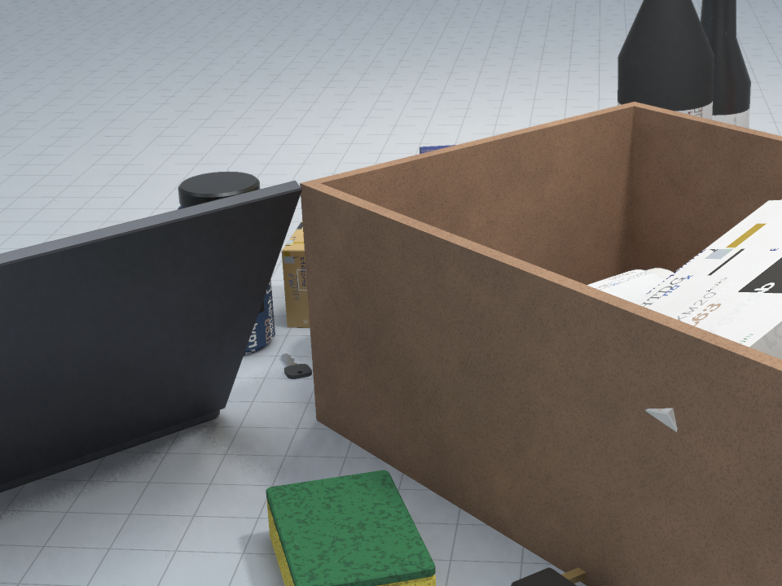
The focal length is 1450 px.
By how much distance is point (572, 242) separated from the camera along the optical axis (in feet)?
3.548

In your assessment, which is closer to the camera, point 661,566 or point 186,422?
point 661,566

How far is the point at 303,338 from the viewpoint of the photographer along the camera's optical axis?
113.1 cm

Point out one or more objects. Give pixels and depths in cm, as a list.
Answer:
- key (295,368): 107.0 cm

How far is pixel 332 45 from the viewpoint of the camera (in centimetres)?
219.4

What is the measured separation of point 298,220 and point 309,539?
0.657 m

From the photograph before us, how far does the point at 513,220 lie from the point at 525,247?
2.6cm

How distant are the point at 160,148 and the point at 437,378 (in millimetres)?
899

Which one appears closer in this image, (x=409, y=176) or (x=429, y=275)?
(x=429, y=275)

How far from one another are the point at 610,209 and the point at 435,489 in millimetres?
309

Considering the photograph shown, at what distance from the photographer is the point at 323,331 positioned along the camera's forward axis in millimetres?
955

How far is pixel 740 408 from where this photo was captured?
2.167ft

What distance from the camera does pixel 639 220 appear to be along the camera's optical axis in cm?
110.8

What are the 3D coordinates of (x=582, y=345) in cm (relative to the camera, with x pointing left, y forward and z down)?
(-9.8, 74.1, 2.7)

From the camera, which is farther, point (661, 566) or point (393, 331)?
point (393, 331)

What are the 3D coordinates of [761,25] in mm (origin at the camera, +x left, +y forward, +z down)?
(-560, 2188, -404)

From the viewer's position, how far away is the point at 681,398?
2.266 feet

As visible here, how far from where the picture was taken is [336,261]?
0.920 meters
